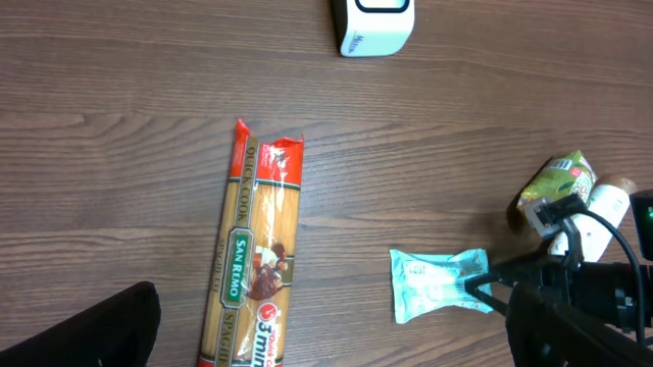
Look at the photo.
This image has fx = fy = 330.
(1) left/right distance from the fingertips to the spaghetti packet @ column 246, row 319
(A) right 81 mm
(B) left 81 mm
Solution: (B)
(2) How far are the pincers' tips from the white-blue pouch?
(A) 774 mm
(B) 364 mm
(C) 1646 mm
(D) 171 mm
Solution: (B)
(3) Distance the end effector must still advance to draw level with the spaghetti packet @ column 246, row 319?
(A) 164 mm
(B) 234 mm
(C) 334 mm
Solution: (A)
